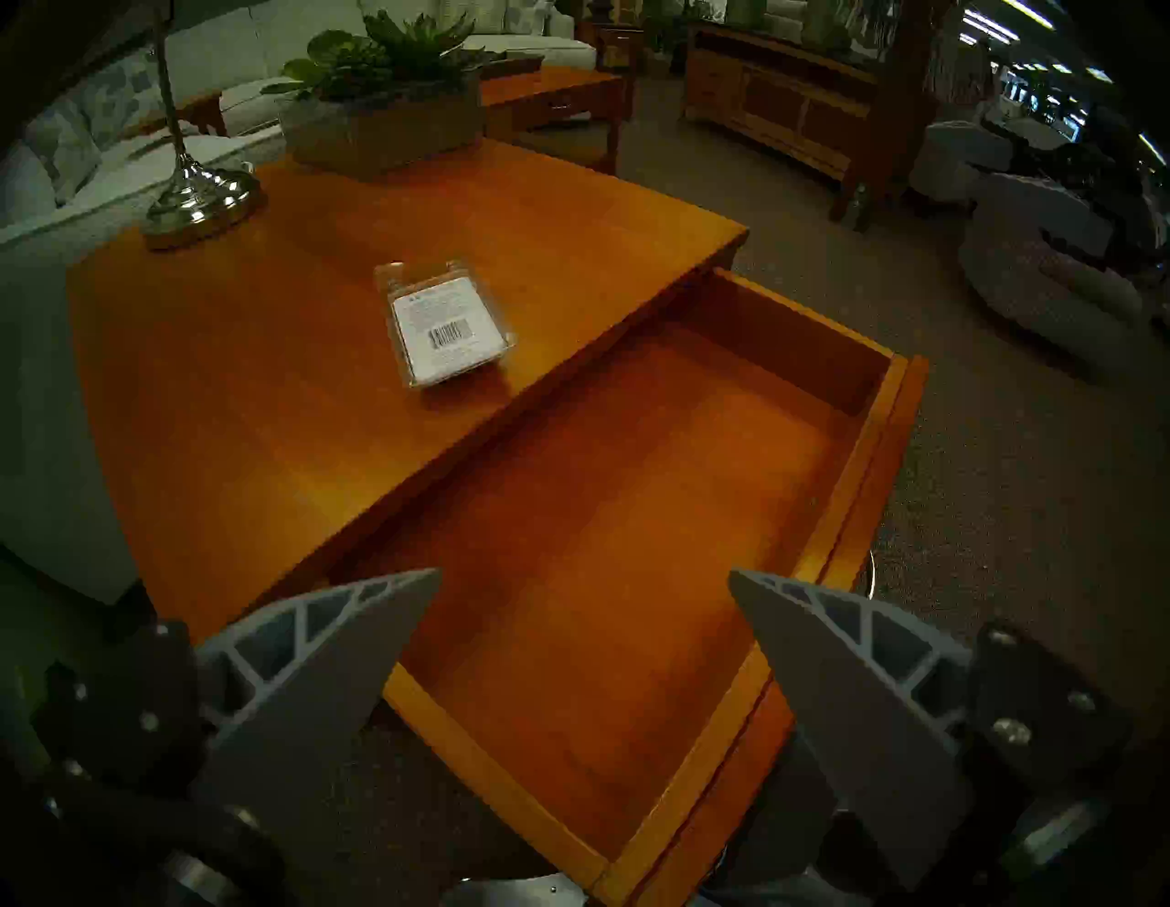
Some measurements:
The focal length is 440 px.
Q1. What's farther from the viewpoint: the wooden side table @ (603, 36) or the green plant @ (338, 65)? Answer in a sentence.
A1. It's the wooden side table.

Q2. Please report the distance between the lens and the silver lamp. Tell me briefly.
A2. Roughly 0.377 m from the viewpoint.

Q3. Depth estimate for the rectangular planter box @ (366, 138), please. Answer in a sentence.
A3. The depth is 0.443 m.

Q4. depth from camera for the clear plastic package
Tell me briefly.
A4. Somewhere near 0.280 m.

